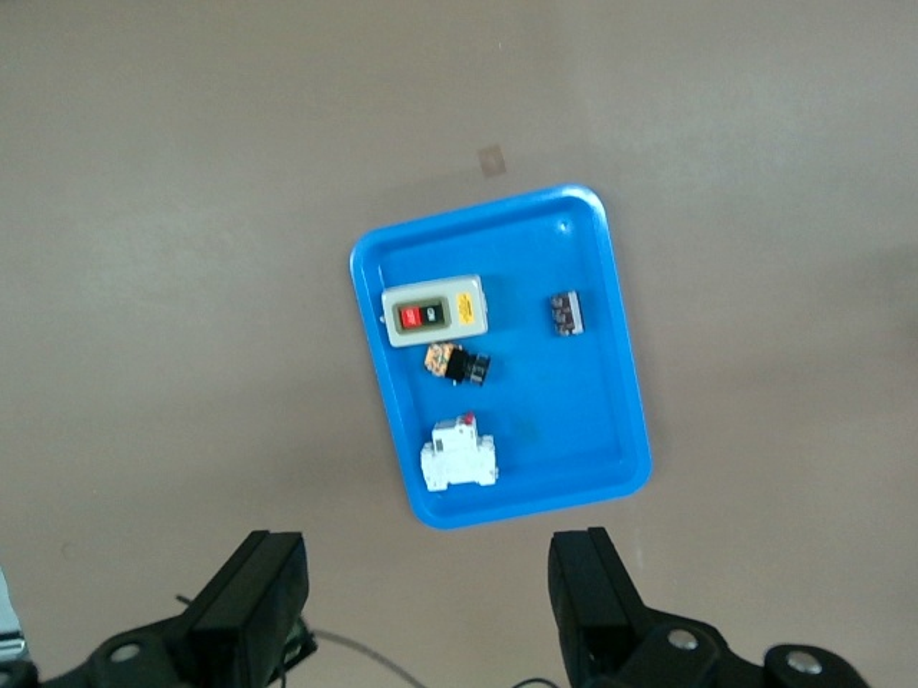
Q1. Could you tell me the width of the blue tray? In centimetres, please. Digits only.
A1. 26.2

